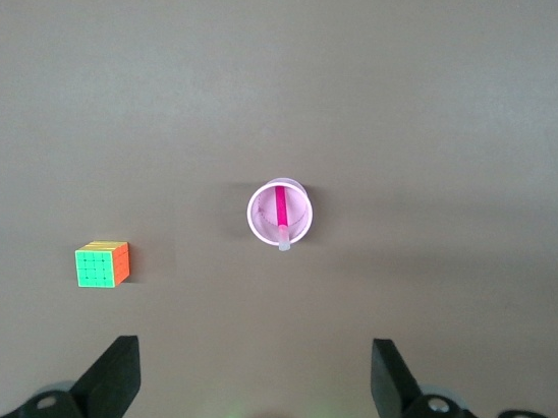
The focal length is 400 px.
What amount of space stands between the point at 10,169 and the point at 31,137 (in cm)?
6.7

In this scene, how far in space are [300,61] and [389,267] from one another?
1.183 feet

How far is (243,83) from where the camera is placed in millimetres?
616

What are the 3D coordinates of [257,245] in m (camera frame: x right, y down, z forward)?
(-0.036, 0.062, 0.662)

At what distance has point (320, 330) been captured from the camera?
2.236 feet

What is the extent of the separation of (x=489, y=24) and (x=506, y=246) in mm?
344

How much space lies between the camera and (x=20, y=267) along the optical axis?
695 mm

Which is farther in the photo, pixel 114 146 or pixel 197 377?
pixel 197 377

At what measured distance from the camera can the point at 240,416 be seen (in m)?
0.721

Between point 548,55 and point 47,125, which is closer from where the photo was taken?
point 548,55

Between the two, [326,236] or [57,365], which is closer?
[326,236]

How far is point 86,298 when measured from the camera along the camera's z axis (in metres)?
0.698

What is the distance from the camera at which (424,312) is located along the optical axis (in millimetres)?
664

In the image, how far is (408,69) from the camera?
598 mm

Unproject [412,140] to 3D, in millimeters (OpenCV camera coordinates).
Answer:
(209, -107, 616)

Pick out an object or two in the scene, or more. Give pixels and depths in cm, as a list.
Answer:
- pink cup [255,213]: 58.8 cm

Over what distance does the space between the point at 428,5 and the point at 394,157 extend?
0.226m

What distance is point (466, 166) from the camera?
61.8 cm
